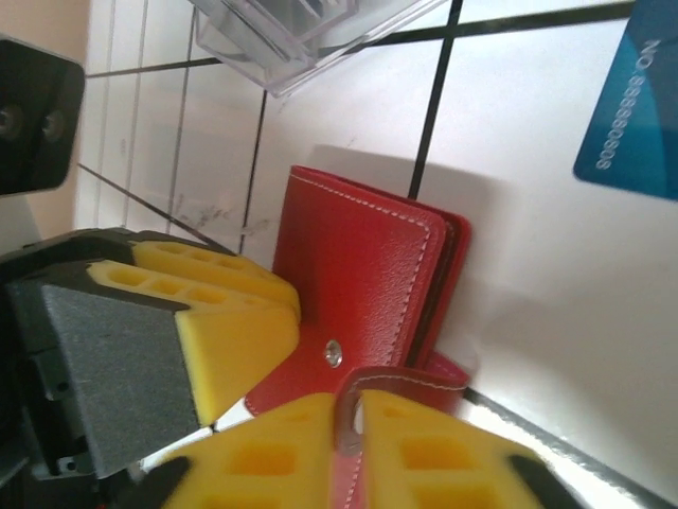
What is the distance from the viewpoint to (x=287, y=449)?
6.7 centimetres

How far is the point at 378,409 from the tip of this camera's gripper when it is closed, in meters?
0.016

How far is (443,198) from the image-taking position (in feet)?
0.418

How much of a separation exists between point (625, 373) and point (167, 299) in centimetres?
11.5

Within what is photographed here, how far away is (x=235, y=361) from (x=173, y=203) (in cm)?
19.6

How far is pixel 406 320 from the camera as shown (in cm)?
11.3

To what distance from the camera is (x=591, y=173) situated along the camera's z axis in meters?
0.097

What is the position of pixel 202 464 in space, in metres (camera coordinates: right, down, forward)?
(-0.020, 0.031, 0.062)

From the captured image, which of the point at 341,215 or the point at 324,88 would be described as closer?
the point at 341,215

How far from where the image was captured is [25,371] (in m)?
0.117

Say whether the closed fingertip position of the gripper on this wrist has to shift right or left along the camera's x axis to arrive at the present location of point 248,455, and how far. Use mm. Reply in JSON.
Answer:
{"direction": "left", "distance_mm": 17}

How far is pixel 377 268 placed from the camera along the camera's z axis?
12.1 cm

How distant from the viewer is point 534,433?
107 mm

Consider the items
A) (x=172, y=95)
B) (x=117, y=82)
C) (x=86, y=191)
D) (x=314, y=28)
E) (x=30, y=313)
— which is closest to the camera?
(x=30, y=313)

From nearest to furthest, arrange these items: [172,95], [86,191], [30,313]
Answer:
[30,313] → [172,95] → [86,191]

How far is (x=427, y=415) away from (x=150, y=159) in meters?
0.308

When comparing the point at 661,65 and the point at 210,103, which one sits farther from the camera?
the point at 210,103

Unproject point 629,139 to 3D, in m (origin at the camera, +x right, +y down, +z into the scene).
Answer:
(0.064, -0.026, 0.092)

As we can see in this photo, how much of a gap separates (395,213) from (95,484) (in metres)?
0.384

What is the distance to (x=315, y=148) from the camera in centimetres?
17.3

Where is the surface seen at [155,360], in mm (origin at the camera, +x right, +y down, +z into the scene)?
(-49, 27, 112)

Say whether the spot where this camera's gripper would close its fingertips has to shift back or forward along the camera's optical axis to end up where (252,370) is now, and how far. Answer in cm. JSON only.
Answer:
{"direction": "forward", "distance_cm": 3.2}

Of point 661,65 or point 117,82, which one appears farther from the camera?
point 117,82

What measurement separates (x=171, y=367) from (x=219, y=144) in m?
0.155

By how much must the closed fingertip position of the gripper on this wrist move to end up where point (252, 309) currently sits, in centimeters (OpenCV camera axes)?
(-2.8, -1.9, 3.2)

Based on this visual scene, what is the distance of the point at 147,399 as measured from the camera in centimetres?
11.5

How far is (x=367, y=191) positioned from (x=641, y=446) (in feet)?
0.301
